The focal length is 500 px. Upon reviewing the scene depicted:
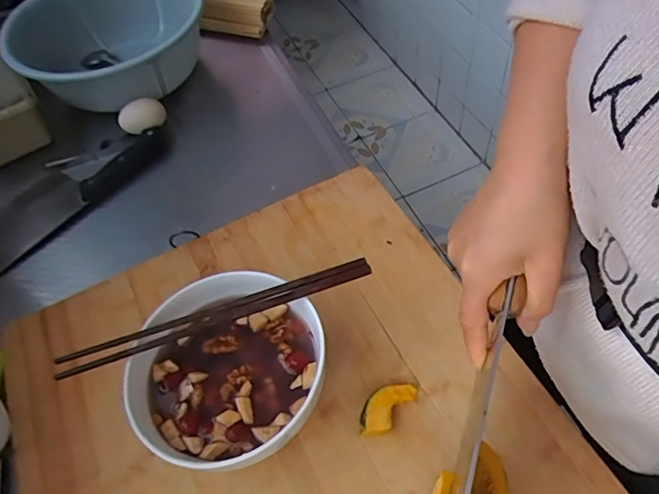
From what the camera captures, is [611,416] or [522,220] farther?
[611,416]

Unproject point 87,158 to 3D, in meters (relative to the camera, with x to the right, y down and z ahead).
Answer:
(-0.308, -0.112, 0.640)

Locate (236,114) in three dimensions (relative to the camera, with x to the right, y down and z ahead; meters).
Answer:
(-0.137, -0.197, 0.735)

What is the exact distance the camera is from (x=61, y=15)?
0.695m

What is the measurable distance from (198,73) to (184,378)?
47.2 centimetres

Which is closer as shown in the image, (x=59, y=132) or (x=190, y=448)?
(x=190, y=448)

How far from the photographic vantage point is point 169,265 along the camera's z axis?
0.508 metres

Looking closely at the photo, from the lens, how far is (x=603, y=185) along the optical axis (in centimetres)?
23.1

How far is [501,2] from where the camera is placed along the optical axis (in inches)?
49.94

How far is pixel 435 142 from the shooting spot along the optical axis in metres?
1.653

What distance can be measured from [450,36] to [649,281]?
1.417m

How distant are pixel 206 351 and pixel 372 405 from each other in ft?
0.467

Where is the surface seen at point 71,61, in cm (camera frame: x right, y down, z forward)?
(-37.0, -26.6, 72.0)

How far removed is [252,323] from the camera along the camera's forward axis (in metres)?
0.416

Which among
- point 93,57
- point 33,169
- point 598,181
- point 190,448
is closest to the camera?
point 598,181

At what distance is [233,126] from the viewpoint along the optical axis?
2.400 ft

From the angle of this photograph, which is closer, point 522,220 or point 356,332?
point 522,220

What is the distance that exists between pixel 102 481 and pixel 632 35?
45.8 centimetres

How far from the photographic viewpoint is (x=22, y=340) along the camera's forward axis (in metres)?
0.478

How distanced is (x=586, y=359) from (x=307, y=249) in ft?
0.910

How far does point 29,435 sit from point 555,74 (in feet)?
1.608

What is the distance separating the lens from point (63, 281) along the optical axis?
545 millimetres

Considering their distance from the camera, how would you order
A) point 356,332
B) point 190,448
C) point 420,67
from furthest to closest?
point 420,67
point 356,332
point 190,448
